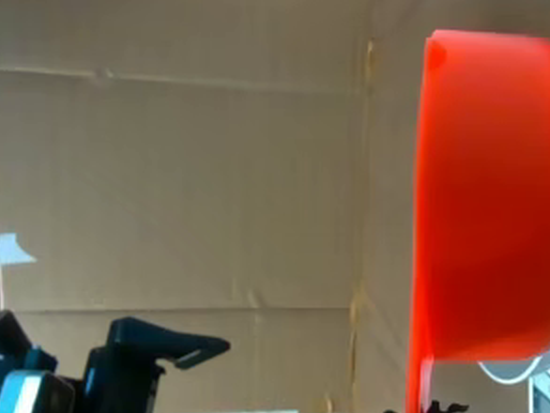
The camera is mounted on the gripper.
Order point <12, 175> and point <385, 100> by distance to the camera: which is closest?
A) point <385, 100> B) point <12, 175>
A) point <385, 100>
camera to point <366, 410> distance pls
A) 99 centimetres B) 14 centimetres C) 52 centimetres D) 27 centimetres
A) 99 centimetres
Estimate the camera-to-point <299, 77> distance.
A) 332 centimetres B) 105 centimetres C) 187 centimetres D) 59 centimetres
B) 105 centimetres
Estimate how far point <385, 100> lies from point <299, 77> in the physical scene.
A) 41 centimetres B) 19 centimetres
B) 19 centimetres
